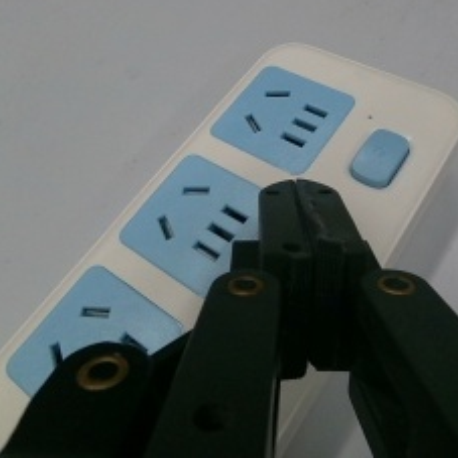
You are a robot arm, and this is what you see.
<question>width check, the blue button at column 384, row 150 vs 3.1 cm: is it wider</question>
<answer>nope</answer>
